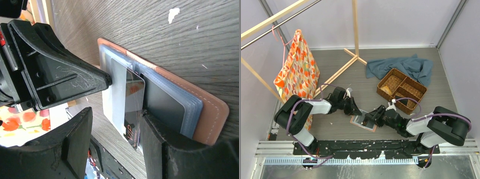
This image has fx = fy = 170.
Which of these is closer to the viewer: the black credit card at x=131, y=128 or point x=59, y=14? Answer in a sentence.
Between the black credit card at x=131, y=128 and point x=59, y=14, the lens is nearest to the black credit card at x=131, y=128.

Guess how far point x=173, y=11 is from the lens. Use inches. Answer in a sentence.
From where the picture was taken, point x=173, y=11 is about 4.0 inches away.

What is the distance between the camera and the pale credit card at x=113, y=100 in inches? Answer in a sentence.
Measured from the camera, the pale credit card at x=113, y=100 is 7.3 inches away.

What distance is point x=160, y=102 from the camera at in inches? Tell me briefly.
The camera sees point x=160, y=102 at a depth of 4.7 inches.

